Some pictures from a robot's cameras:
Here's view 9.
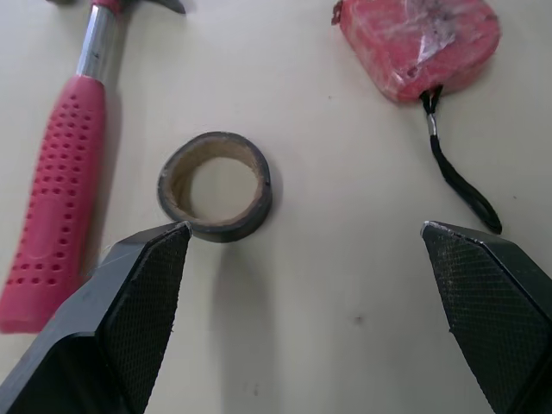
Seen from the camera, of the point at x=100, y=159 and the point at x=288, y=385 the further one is the point at x=100, y=159.
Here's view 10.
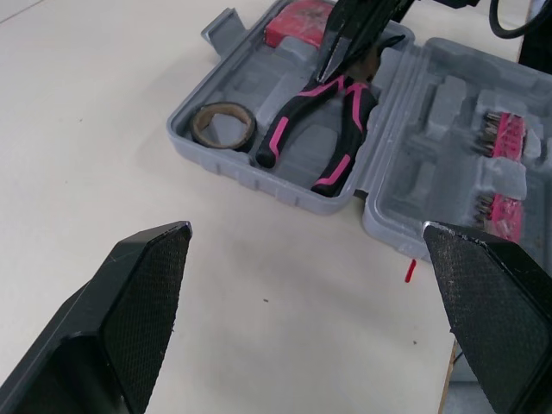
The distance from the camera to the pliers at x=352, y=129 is 220 mm.
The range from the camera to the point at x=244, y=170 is 195 mm.
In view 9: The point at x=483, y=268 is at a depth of 73 mm.
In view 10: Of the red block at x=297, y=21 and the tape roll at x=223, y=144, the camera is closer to the tape roll.
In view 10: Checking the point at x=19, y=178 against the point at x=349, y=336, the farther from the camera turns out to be the point at x=19, y=178.
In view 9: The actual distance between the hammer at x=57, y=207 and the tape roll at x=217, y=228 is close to 57 mm.
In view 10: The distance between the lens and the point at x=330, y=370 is 158 mm.
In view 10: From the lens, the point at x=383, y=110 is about 233 mm away.
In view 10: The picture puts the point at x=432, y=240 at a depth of 98 mm.
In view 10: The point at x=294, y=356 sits 160 mm from the camera.
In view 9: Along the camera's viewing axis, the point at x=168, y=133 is 143 mm out.
